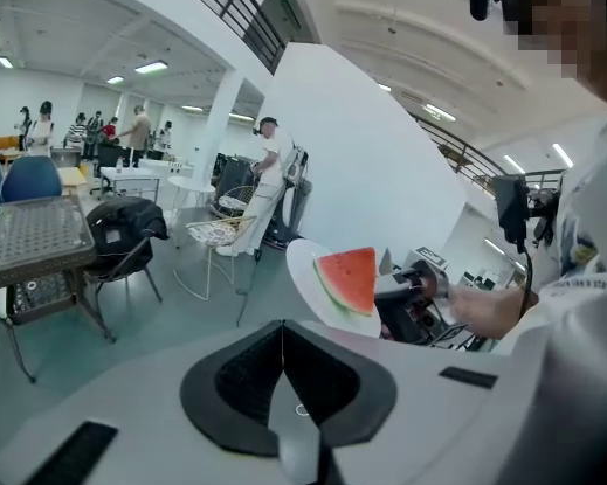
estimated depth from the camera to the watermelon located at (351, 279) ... 19 centimetres.
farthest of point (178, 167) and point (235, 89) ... Point (178, 167).
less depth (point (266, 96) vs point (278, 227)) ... Point (278, 227).
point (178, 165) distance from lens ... 393 centimetres.
